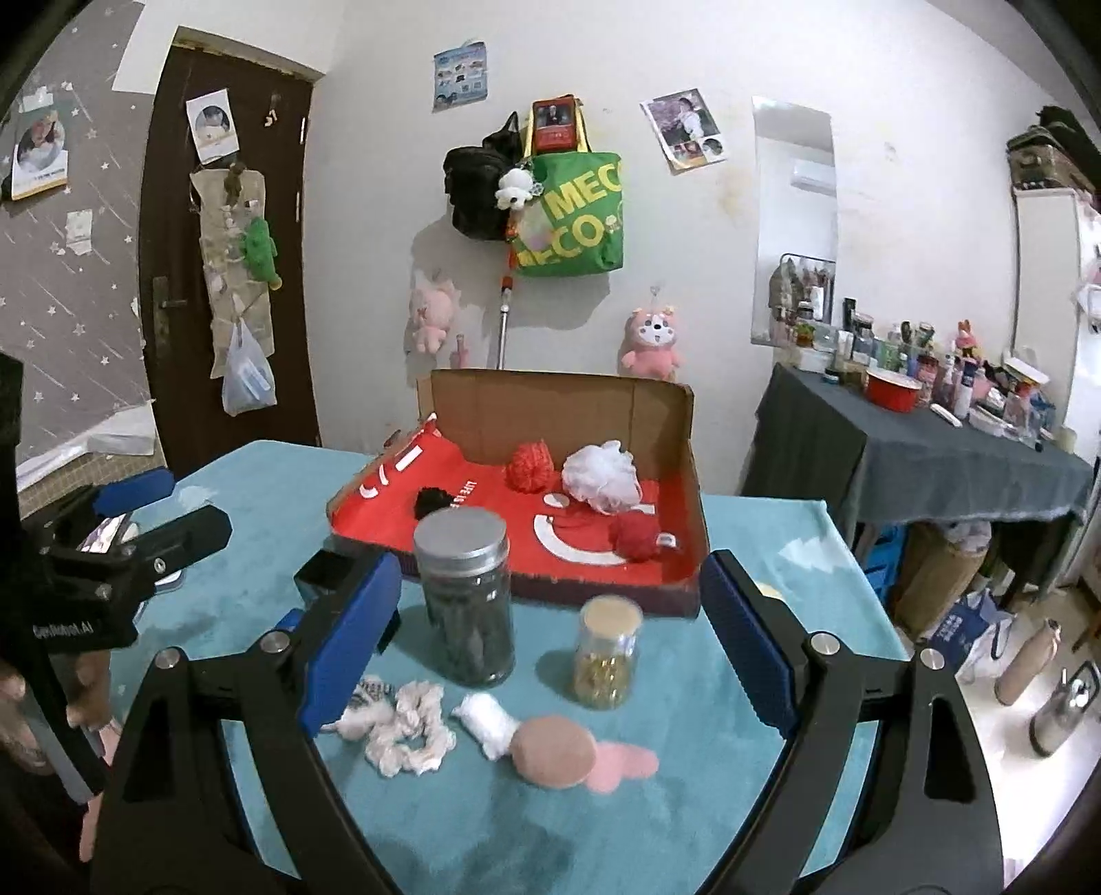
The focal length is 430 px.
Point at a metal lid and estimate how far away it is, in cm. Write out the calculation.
Position in the image: (461, 536)
Endpoints: (413, 542), (508, 542)
Apparent span = 508 - 413 = 95 px
True span ≈ 5.6 cm
Distance from the camera = focal length · true span / apparent span = 430 · 5.6 / 95 = 25.3 cm
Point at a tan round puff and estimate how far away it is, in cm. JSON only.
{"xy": [554, 751], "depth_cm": 20.8}
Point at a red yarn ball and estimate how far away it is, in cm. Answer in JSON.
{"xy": [530, 465], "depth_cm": 51.7}
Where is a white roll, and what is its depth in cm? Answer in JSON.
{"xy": [489, 723], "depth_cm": 22.6}
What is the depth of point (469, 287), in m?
1.404
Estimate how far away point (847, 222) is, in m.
1.022
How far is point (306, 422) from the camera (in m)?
1.679
